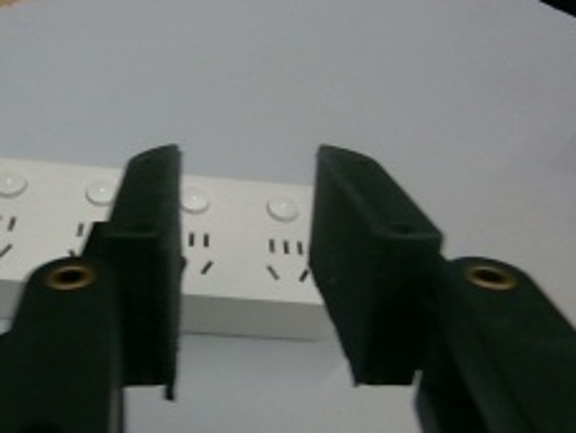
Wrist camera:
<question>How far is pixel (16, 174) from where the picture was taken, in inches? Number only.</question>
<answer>9.2</answer>
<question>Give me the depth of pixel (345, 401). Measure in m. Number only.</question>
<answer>0.239</answer>
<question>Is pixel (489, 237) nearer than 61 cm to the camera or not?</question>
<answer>Yes.</answer>
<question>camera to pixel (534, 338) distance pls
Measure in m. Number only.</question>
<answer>0.070</answer>
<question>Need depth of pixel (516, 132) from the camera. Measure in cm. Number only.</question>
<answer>39.6</answer>
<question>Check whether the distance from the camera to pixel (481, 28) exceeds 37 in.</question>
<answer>No.</answer>
